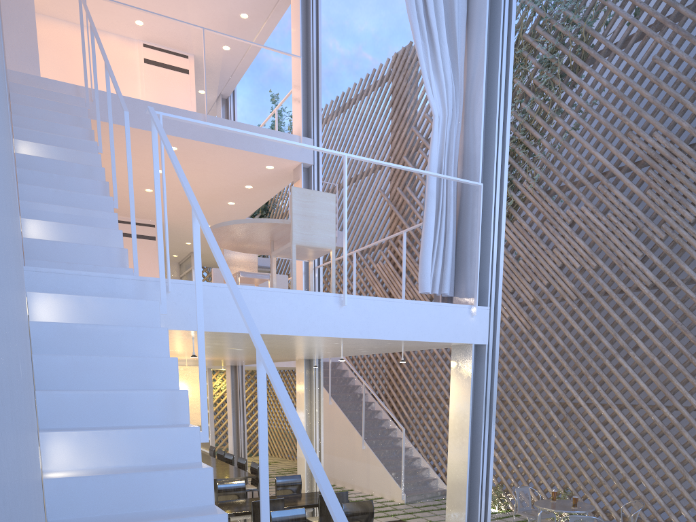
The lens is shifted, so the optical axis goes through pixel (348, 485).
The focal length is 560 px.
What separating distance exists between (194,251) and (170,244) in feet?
18.0

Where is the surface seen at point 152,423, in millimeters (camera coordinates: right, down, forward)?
(-520, -165, 1487)

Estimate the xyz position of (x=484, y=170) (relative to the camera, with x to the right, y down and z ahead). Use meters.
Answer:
(0.60, -1.39, 2.47)

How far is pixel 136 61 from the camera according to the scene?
4.47 m

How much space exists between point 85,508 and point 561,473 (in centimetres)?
374

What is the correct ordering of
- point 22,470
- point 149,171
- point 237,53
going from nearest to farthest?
point 22,470
point 149,171
point 237,53

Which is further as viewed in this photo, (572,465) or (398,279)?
(398,279)

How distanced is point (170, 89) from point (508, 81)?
11.3 feet

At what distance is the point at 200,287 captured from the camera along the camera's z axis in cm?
139

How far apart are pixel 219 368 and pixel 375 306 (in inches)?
201

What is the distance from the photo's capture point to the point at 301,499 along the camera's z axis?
3.56m

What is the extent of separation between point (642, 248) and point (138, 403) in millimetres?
3493

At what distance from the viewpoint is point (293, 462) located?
7.54m

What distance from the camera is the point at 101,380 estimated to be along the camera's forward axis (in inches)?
59.6

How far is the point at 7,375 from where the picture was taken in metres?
0.28

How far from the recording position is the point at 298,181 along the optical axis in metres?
3.95

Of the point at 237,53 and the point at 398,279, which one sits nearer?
the point at 237,53

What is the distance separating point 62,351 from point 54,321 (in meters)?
0.14

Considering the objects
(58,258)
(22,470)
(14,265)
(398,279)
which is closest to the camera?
(22,470)

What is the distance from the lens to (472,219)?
2.45 m

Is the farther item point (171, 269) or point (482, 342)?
point (171, 269)

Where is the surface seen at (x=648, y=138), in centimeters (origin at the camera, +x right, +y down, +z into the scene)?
(188, -217, 349)

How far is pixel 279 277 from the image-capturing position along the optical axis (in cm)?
360
